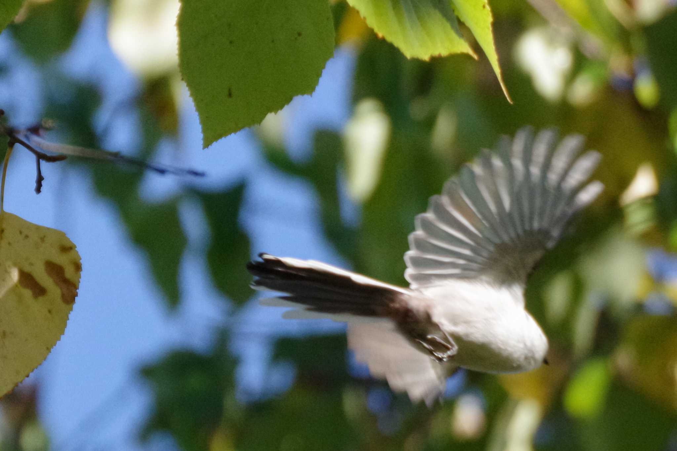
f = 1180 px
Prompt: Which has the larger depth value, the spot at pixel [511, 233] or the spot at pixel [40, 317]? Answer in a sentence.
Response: The more distant is the spot at pixel [511, 233].

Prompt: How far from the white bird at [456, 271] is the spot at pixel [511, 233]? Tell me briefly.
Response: approx 3.0 centimeters

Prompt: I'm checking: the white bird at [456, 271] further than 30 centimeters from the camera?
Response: Yes.

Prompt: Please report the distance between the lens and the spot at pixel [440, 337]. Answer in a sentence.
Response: It's 44.3 centimeters away.

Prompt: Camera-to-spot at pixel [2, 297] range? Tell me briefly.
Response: 34.1 centimeters.

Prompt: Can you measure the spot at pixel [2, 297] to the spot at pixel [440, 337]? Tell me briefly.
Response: Close to 17.1 centimeters.

